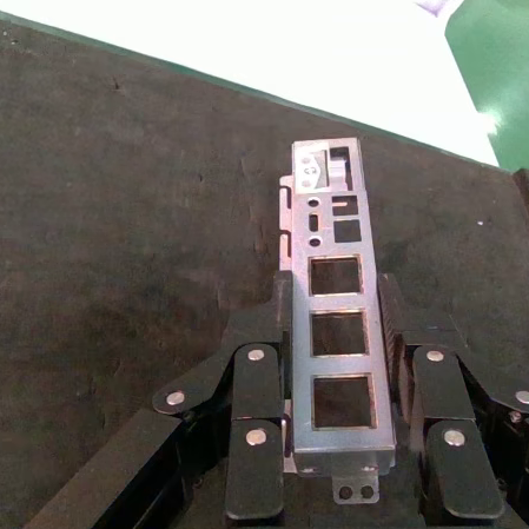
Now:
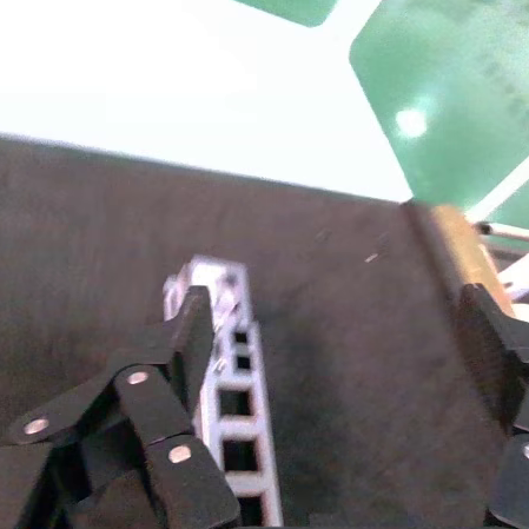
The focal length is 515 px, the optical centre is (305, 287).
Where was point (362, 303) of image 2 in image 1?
[471, 267]
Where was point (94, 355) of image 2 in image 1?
[195, 277]
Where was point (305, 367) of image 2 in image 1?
hidden
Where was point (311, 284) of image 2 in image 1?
[419, 239]
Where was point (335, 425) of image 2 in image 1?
hidden
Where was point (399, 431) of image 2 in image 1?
hidden
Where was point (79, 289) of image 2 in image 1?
[183, 207]
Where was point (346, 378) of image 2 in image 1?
hidden
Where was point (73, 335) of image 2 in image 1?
[175, 253]
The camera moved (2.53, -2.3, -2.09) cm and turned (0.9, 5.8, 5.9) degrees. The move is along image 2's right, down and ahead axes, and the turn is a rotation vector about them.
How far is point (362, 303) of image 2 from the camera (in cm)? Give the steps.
In image 1: (471, 267)
Lens distortion: small
Corrected for the turn = (471, 267) rotated by (-0.9, -5.8, -5.9) degrees = (413, 262)
Disparity in x = 413 - 362 = 51 px
Pixels from centre = 413 - 305 = 108 px
Depth = (focal length * move right - pixels from centre * move ahead) / disparity = (515 * 2.53 - 108 * (-2.09)) / 51 = (1302.95 - (-225.72)) / 51 = 1528.67 / 51 = 30.0 cm
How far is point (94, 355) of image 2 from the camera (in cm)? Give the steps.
In image 1: (195, 277)
Lens distortion: small
Corrected for the turn = (195, 277) rotated by (-0.9, -5.8, -5.9) degrees = (139, 299)
Disparity in y = 299 - 355 = -56 px
Pixels from centre = 299 - 287 = 12 px
Depth = (focal length * move down - pixels from centre * move ahead) / disparity = (515 * (-2.3) - 12 * (-2.09)) / (-56) = (-1184.5 - (-25.08)) / (-56) = -1159.42 / (-56) = 20.7 cm
